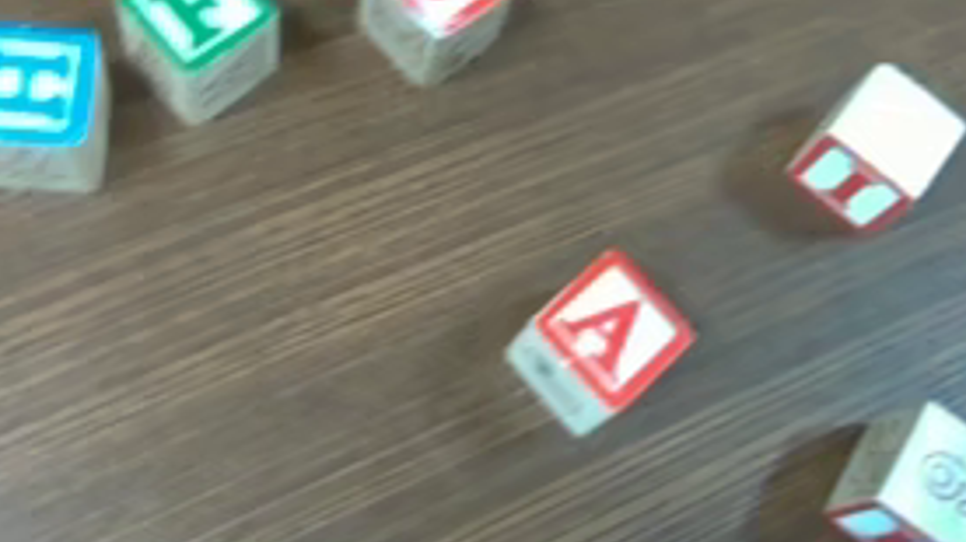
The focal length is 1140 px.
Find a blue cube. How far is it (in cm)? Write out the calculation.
Pixel: (26, 103)
Endpoints: (24, 191), (35, 27)
Span in the image = sqrt((35 - 24)^2 + (191 - 27)^2) = 164 px
True span ≈ 4.1 cm
Distance from the camera = focal length * true span / span in the image = 1140 * 4.1 / 164 = 28.5 cm
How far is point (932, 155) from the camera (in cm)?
30.5
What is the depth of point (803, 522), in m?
0.29
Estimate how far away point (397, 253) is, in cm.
30.1
